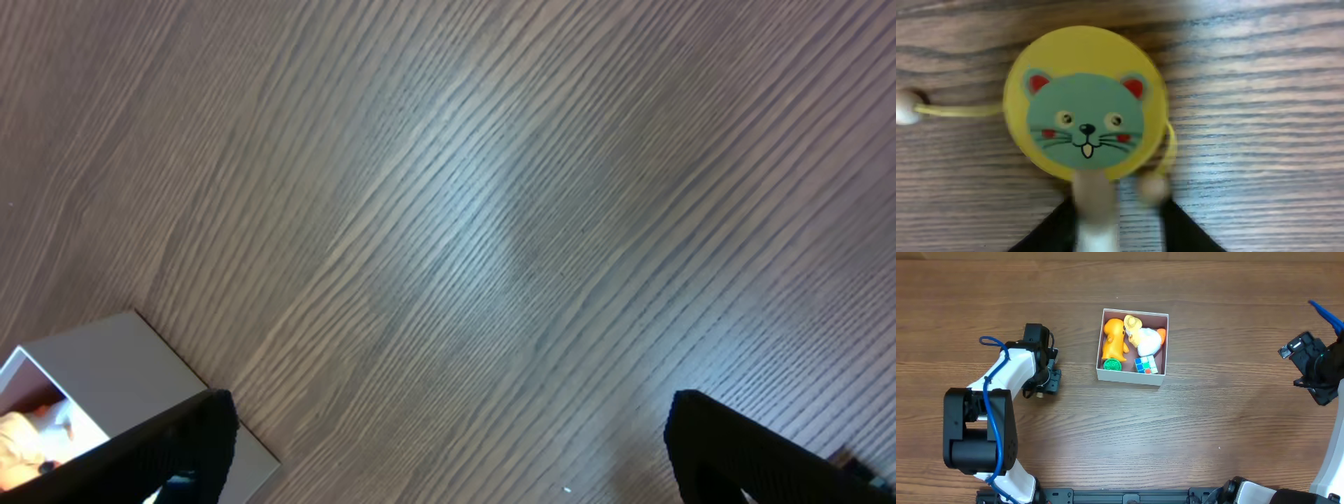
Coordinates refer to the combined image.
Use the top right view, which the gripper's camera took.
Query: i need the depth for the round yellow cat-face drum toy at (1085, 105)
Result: Depth: 0.07 metres.
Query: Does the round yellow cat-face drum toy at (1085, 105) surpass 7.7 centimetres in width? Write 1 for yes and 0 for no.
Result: 0
